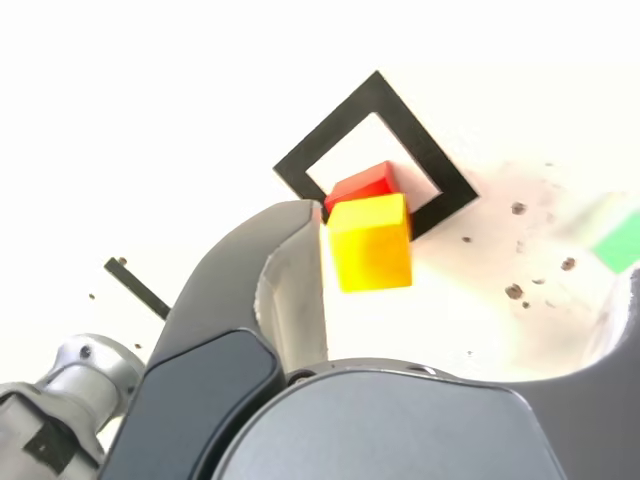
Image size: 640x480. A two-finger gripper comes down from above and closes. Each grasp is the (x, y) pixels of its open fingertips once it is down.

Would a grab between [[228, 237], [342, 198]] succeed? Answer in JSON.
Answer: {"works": false, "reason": "finger_hits_object"}

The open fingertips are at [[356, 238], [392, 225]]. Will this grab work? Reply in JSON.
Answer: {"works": false, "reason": "too_narrow"}

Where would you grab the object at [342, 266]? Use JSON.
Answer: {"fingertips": [[321, 249], [429, 209]]}

